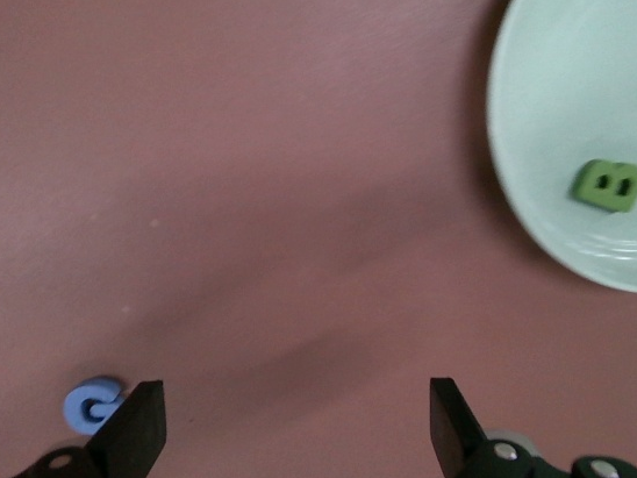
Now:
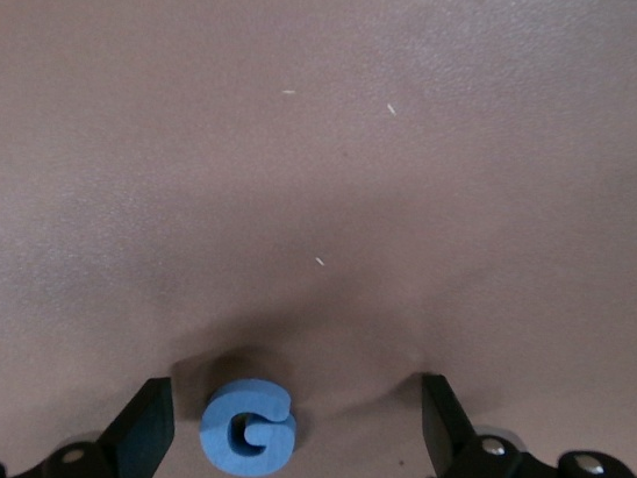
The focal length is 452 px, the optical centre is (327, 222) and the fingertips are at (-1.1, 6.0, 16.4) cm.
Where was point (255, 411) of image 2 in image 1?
[95, 397]
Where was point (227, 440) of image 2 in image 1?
[79, 413]
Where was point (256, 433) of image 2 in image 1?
[97, 409]
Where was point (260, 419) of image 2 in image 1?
[99, 402]
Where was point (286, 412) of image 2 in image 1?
[114, 396]
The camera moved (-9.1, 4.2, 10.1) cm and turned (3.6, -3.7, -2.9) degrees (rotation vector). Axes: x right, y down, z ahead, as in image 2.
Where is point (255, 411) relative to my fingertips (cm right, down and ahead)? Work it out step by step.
Same point in image 1: (95, 397)
Lens distortion: small
With the camera's turn undone = (95, 397) rotated by (-3.6, 3.7, 2.9) degrees = (116, 413)
Parallax in x = 116 - 255 = -139 px
Pixels from centre = 116 - 327 = -211 px
Depth = (focal length · move right - pixels from centre · move ahead) / parallax = (452 · (-9.1) - (-211) · 10.1) / (-139) = (-4113.2 - (-2131.1)) / (-139) = -1982.1 / (-139) = 14.3 cm
Right of the camera = (x - centre x) · depth / focal length = (255 - 327) · 14.3 / 452 = -2.3 cm
Down from the camera = (y - centre y) · depth / focal length = (411 - 222) · 14.3 / 452 = 6.0 cm
From the fingertips = (right, down, depth) - fingertips = (-2.3, 6.0, 14.3) - (-1.1, 6.0, 16.4) = (-1.2, 0.0, -2.1) cm
Is that point where the fingertips would close? yes
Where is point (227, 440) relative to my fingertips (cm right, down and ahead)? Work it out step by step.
Same point in image 1: (79, 413)
Lens distortion: small
With the camera's turn undone = (79, 413) rotated by (-3.6, 3.7, 2.9) degrees = (100, 428)
Parallax in x = 100 - 227 = -127 px
Pixels from centre = 100 - 327 = -227 px
Depth = (focal length · move right - pixels from centre · move ahead) / parallax = (452 · (-9.1) - (-227) · 10.1) / (-127) = (-4113.2 - (-2292.7)) / (-127) = -1820.5 / (-127) = 14.3 cm
Right of the camera = (x - centre x) · depth / focal length = (227 - 327) · 14.3 / 452 = -3.2 cm
Down from the camera = (y - centre y) · depth / focal length = (440 - 222) · 14.3 / 452 = 6.9 cm
From the fingertips = (right, down, depth) - fingertips = (-3.2, 6.9, 14.3) - (-1.1, 6.0, 16.4) = (-2.1, 0.9, -2.1) cm
Is that point where the fingertips would close? maybe
